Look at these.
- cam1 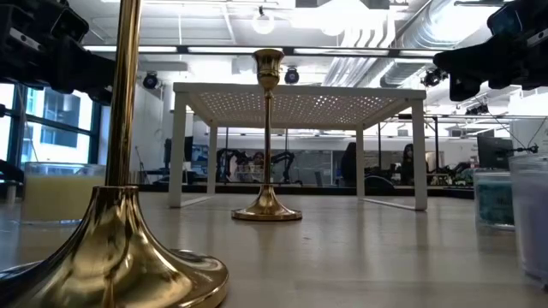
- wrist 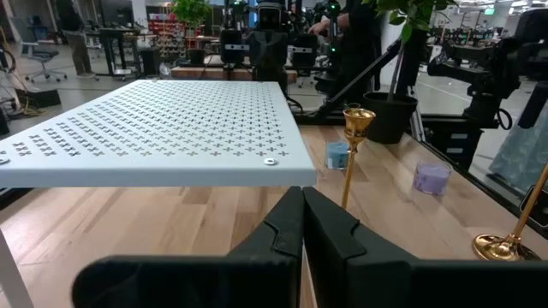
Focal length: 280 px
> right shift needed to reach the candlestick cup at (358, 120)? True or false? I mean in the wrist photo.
true
